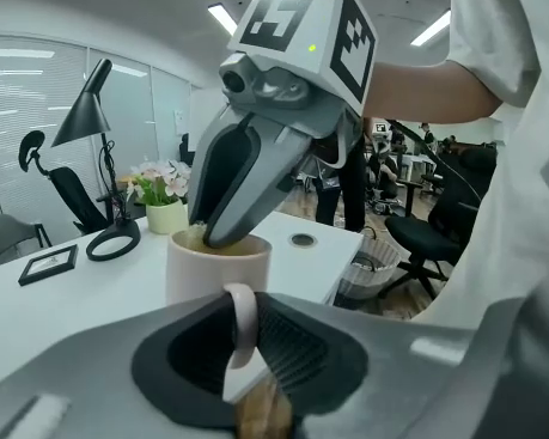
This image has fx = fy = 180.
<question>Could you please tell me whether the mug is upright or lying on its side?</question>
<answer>The mug is upright.</answer>
<question>How far does the cup at (203,268) lie from the point of view of this shot, in mm? Roughly is fine. Write numbers in words.</question>
<answer>one hundred ten millimetres</answer>
<question>Point (93,171) nearer to the lens than point (220,92)? Return a boolean.</question>
<answer>false</answer>
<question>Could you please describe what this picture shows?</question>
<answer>Two grey grippers are at a pale mug by a white desk in an office, with a black lamp, a potted flower arrangement and a small frame on the desk.</answer>
<question>From the camera's point of view, which is nearer: point (208,249) or point (298,110)?</question>
<answer>point (298,110)</answer>
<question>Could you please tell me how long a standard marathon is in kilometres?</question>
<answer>A standard marathon is 42.195 kilometres long.</answer>
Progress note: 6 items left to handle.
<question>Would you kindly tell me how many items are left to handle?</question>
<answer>There are 6 items left to handle.</answer>
<question>Please tell me whether point (205,243) or point (305,248) is farther from the camera.</question>
<answer>point (305,248)</answer>
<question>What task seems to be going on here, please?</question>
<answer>Holding a mug while a second gripper reaches into it.</answer>
